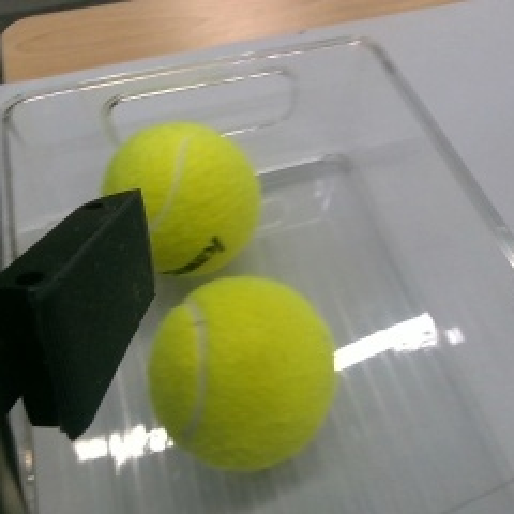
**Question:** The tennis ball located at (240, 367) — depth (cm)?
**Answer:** 14 centimeters

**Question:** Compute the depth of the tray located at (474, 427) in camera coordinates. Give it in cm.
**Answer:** 20 centimeters

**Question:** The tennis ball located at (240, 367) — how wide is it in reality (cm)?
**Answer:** 6 centimeters

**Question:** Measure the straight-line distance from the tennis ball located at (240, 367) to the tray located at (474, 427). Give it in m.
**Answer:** 0.11 meters

